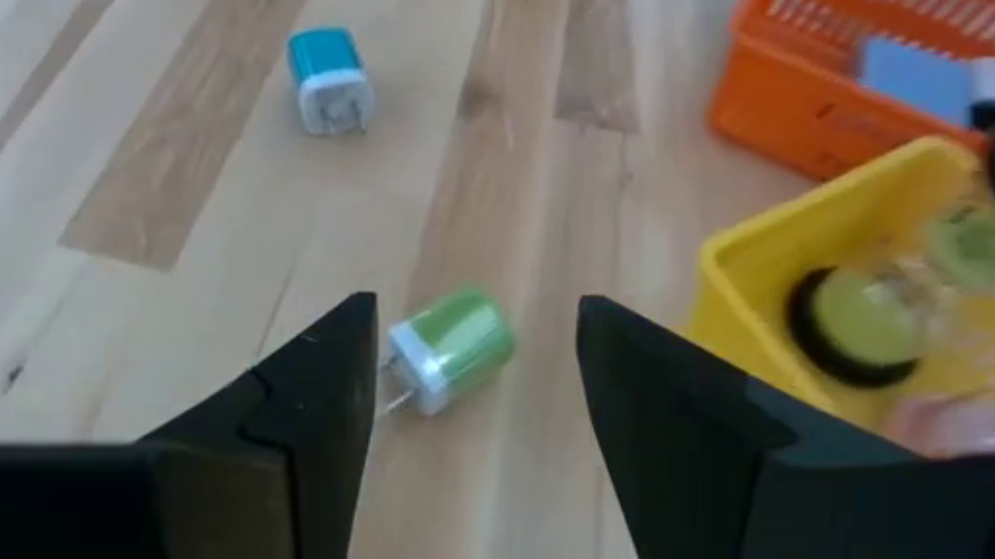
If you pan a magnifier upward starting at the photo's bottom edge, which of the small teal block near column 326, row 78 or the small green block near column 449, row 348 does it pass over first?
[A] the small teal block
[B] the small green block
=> B
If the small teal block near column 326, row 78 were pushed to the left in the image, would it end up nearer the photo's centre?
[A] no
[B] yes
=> A
